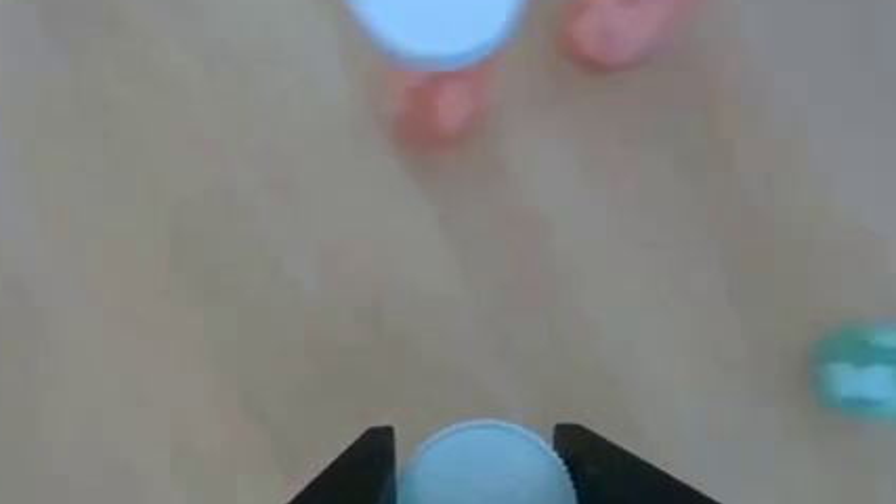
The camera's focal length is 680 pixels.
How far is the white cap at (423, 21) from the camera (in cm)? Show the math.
Real size: about 2.3 cm
Edges: (359, 21), (515, 21)
Apparent size = 515 - 359 = 156 px
Distance = focal length * real size / apparent size = 680 * 2.3 / 156 = 10.0 cm
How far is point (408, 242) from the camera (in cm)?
16.0
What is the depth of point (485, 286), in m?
0.160
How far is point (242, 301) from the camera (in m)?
0.162
